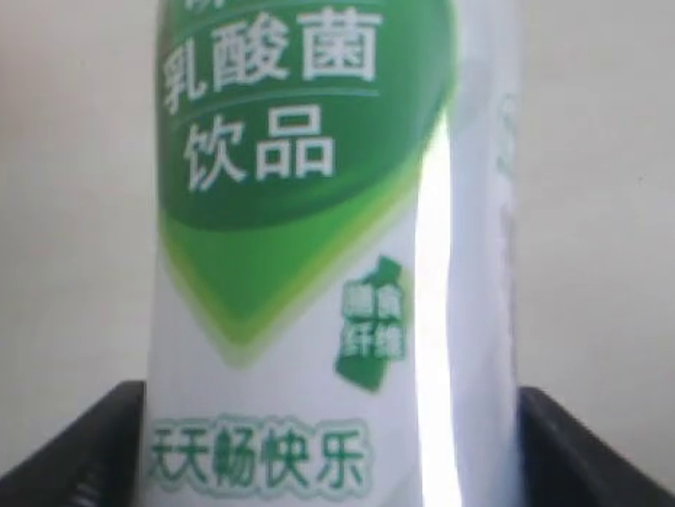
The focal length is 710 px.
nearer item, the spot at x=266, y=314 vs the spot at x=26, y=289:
The spot at x=266, y=314
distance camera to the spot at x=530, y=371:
7.8in
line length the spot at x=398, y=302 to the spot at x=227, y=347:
0.8in
